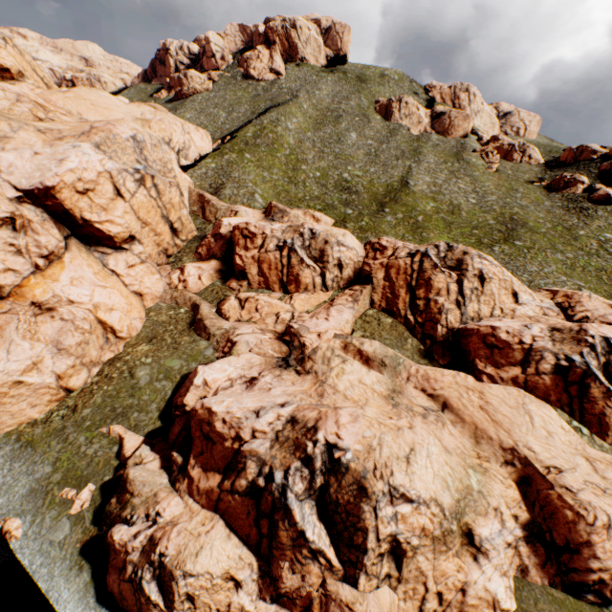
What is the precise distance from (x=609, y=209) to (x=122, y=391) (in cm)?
7623

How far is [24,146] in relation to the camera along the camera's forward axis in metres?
32.6

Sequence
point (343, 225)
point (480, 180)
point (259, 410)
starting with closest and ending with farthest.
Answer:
point (259, 410)
point (343, 225)
point (480, 180)

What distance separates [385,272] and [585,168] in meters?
58.3

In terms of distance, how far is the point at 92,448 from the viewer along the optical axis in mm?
23250

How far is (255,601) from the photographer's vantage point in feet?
53.3

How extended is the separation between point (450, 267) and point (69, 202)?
4068 cm

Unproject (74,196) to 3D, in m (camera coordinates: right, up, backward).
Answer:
(-23.11, 10.91, -30.50)

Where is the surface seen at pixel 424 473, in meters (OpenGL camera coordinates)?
(6.65, -9.45, -17.23)

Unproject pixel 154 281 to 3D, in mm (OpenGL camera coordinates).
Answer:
(-18358, 2953, -37062)

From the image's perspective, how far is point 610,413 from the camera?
23984 millimetres

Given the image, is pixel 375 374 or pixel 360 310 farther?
pixel 360 310

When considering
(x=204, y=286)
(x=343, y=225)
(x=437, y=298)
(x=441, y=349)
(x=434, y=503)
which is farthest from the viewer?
(x=343, y=225)

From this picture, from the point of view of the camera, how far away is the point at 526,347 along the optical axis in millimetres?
26891

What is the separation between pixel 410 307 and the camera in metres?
34.1

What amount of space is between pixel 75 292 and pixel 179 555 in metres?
25.2

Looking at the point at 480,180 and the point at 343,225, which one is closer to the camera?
the point at 343,225

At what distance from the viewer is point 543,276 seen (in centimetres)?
4066

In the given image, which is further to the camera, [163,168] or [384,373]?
[163,168]

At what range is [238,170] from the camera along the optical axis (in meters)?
57.2

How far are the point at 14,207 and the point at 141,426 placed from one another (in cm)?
2364

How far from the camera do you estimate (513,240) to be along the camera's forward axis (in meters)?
47.5

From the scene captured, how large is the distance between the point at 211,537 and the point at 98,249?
3206cm
